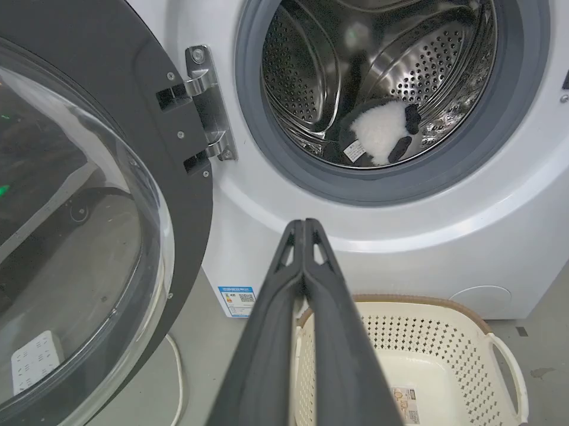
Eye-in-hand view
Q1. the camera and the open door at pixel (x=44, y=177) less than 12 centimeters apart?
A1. no

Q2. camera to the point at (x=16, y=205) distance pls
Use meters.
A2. I'd estimate 0.236 meters.

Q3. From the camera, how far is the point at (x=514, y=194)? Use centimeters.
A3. The depth is 37.0 centimeters.

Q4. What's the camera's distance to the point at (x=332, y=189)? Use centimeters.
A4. It's 41.8 centimeters away.

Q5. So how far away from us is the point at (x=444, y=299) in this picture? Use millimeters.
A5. 460 millimeters from the camera.

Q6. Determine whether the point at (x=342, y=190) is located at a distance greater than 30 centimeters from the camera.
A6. yes

